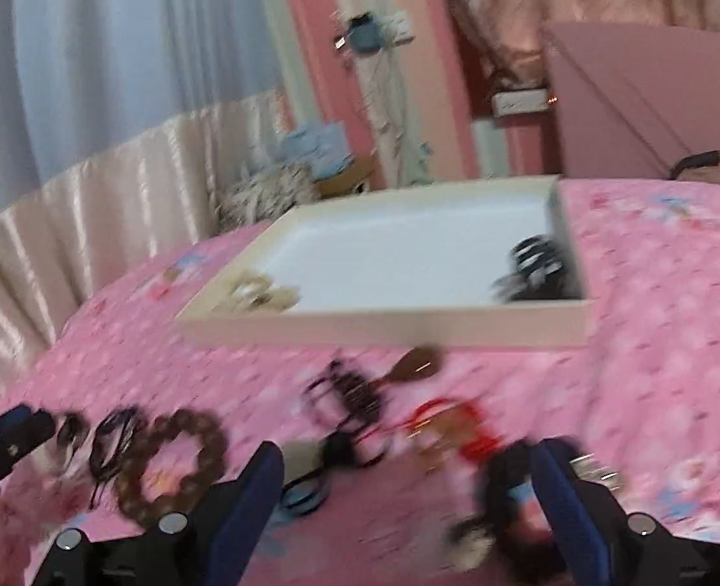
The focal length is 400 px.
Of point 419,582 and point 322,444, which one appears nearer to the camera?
point 419,582

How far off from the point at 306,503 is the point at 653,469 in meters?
0.160

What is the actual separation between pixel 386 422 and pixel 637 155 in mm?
979

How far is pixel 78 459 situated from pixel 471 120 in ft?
3.639

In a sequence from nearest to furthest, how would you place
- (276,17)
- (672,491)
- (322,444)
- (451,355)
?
(672,491), (322,444), (451,355), (276,17)

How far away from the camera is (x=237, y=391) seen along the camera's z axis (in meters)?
0.262

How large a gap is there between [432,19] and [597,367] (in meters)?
1.049

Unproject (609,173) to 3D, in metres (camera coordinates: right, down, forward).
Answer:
(0.610, -0.319, 0.824)

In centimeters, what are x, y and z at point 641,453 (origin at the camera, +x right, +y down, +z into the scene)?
(12.3, 6.8, 13.2)

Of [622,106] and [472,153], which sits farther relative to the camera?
[472,153]

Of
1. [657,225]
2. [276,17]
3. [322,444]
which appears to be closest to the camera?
[322,444]

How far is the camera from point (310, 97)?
3.595 feet

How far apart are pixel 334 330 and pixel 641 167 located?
0.951 meters

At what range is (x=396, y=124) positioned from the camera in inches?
41.83

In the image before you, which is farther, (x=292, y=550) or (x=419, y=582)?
(x=292, y=550)

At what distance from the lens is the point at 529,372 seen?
200mm

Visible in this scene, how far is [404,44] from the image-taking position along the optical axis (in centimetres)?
93.5

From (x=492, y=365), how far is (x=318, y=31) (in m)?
1.121

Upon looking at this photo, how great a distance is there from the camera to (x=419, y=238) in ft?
1.249

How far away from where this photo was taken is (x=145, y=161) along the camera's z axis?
627 millimetres

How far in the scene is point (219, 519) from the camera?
72 millimetres

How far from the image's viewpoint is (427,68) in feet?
3.143

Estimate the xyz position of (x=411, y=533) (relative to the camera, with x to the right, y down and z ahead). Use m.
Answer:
(0.019, 0.097, 0.139)
